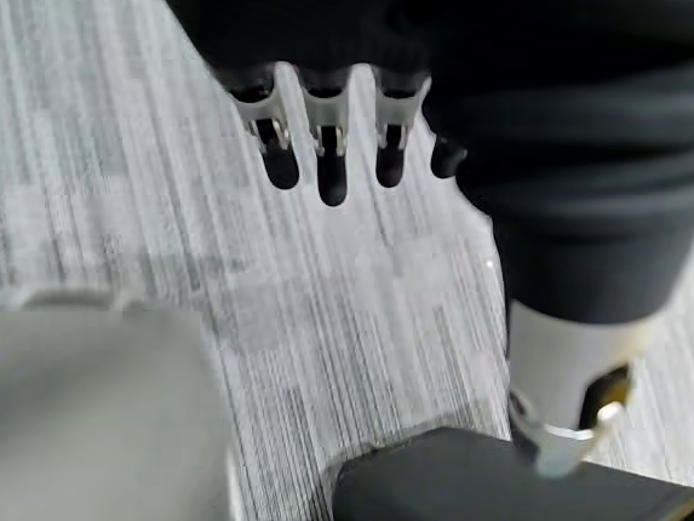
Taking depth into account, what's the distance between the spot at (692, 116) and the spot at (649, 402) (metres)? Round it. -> About 1.06 m apart.
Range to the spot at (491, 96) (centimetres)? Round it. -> About 7 cm.
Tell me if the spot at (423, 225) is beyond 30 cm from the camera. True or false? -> True.
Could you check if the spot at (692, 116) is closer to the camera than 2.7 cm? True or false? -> False.
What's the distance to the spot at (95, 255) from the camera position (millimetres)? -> I'd say 470 mm.
